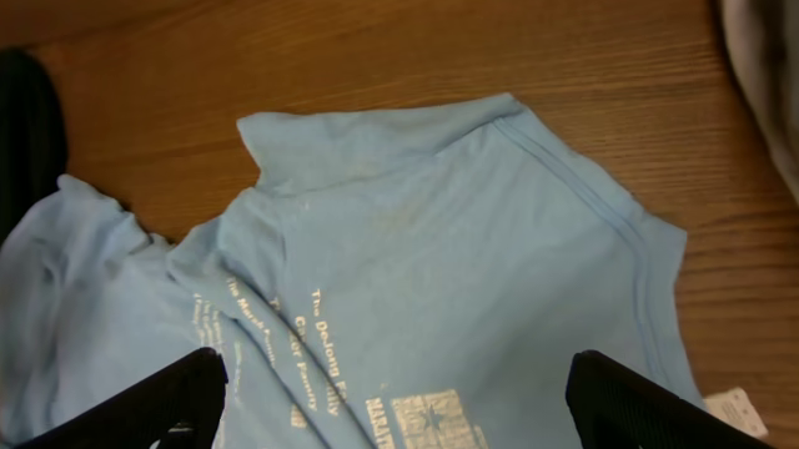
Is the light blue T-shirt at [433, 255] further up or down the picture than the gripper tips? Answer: up
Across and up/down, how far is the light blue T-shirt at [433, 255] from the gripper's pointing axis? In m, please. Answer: right by 0.027, down by 0.077
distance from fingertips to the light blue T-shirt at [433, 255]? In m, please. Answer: 0.211
